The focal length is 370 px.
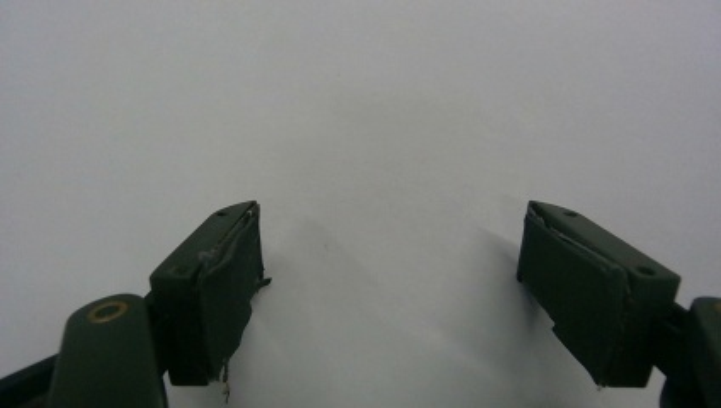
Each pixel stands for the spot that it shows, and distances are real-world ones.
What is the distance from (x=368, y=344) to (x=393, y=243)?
3.5 cm

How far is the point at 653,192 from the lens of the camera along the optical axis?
0.139m

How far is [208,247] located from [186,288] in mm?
11

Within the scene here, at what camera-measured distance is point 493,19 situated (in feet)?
0.567

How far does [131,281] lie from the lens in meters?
0.123

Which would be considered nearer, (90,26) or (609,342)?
(609,342)

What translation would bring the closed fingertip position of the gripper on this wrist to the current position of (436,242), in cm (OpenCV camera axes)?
(1.9, 0.5, 2.0)

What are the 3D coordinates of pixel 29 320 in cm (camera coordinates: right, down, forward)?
(-10.4, 3.6, 11.5)

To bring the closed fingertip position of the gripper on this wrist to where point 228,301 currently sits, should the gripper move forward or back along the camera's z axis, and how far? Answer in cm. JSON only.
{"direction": "back", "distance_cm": 3.6}

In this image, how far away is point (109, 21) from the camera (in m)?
0.172

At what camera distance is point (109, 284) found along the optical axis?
12.2 centimetres

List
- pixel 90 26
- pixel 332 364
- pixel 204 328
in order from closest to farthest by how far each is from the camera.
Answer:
pixel 204 328 < pixel 332 364 < pixel 90 26

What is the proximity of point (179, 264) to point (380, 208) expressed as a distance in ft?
0.267

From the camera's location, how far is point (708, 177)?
0.144 meters

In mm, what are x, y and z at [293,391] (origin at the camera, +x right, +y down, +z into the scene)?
(-20, 57, 112)

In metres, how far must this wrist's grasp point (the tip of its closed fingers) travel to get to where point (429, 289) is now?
0.028

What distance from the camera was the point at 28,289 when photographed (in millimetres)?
120

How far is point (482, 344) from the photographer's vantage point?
0.392ft

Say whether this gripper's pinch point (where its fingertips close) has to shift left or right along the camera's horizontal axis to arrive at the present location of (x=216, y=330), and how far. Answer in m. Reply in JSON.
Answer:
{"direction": "left", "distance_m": 0.036}

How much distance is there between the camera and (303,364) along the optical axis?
11.5cm

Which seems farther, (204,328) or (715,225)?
(715,225)

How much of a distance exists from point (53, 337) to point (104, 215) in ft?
0.138

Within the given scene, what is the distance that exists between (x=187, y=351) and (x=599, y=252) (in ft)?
0.262

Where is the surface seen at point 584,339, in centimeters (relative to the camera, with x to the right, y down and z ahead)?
(4.5, 2.7, 7.4)

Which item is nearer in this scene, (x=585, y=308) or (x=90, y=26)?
(x=585, y=308)

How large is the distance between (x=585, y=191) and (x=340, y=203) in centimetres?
9.3

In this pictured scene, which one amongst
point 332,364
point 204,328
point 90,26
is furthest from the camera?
point 90,26
